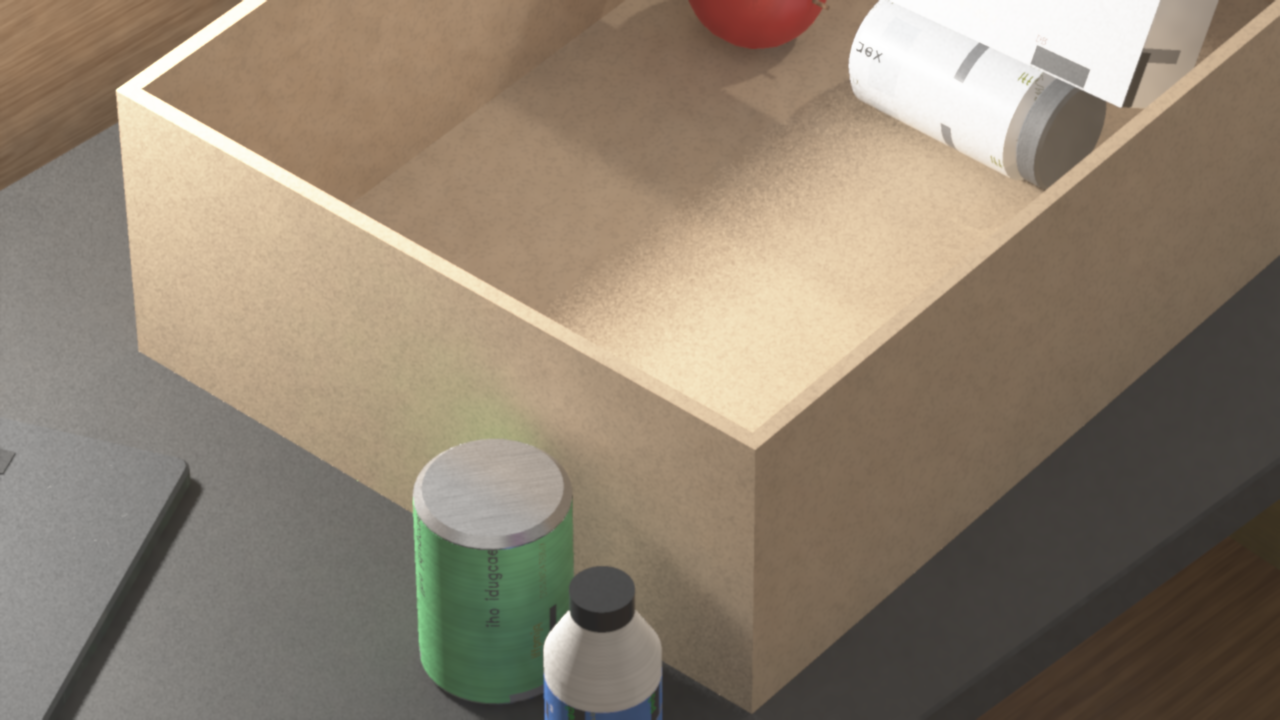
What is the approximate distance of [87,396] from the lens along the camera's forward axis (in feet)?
9.323

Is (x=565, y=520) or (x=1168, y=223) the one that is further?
(x=1168, y=223)

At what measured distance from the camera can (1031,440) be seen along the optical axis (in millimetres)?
2783

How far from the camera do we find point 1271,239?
2.901 metres

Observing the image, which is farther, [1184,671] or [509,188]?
[1184,671]

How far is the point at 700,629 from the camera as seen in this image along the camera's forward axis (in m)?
2.666

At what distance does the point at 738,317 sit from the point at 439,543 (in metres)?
0.317

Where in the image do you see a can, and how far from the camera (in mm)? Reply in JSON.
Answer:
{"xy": [491, 567], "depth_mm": 2614}

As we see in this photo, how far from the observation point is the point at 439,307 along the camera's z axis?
2668 millimetres

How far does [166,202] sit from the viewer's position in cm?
277.6

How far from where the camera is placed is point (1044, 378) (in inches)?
108.81

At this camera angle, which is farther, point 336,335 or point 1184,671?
point 1184,671

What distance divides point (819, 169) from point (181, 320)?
1.182 feet

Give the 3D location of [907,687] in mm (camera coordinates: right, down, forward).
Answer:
(127, 155, 2687)

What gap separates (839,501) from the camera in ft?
8.691

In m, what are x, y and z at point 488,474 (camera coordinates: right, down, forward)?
(-0.070, 0.053, 2.637)

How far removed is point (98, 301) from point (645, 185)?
29.2 cm

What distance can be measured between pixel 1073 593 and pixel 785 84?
1.332 feet
